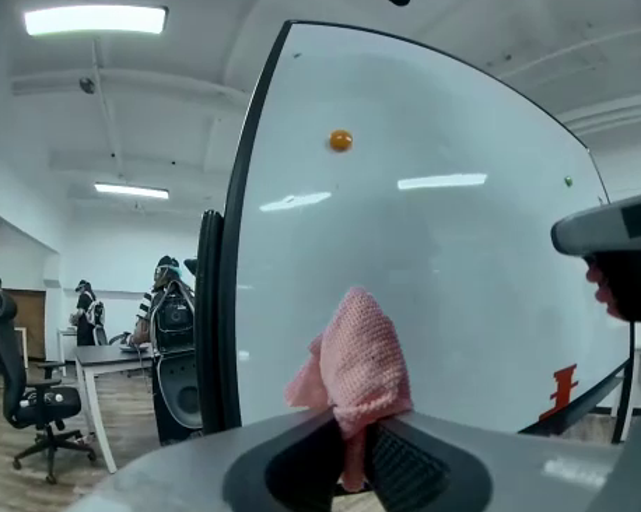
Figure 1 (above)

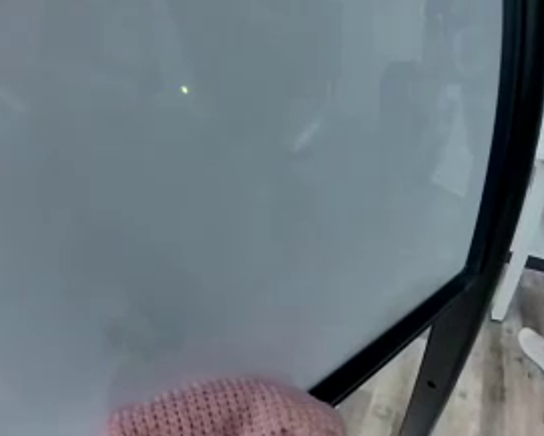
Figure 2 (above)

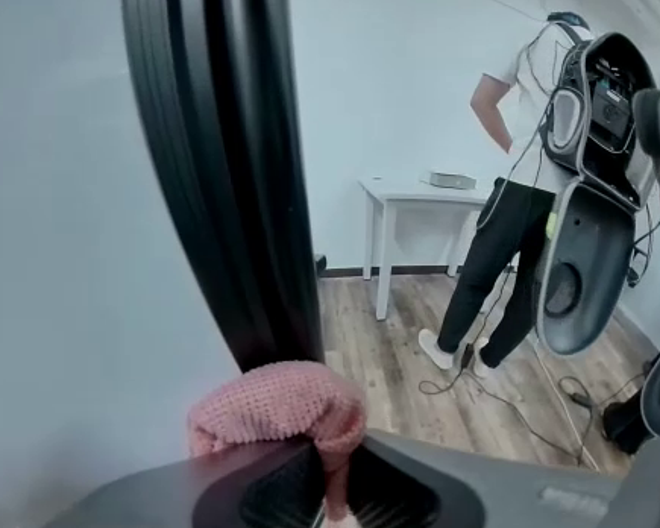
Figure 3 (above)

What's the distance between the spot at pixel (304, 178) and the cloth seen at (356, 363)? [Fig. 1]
22.1 centimetres
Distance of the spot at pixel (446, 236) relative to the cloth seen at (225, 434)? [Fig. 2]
12.6 centimetres
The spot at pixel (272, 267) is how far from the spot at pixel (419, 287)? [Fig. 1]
16.5 centimetres
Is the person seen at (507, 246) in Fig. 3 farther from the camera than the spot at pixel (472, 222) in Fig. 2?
Yes
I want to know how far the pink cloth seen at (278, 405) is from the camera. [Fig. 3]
7.9 centimetres
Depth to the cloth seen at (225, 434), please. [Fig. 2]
7.4 centimetres
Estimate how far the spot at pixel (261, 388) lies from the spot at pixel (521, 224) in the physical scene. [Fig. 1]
44.9 centimetres
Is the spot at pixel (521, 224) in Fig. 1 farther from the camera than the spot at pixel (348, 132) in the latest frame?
No
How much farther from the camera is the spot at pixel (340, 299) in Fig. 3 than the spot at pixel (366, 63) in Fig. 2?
141.1 centimetres
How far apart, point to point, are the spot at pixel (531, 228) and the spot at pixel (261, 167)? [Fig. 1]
43.3 centimetres
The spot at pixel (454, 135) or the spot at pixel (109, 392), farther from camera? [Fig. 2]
The spot at pixel (454, 135)
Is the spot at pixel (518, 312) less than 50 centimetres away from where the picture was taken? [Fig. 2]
No
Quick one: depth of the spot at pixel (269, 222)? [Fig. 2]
9.9 centimetres
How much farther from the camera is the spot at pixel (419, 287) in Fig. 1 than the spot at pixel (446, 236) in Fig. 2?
9.4 centimetres
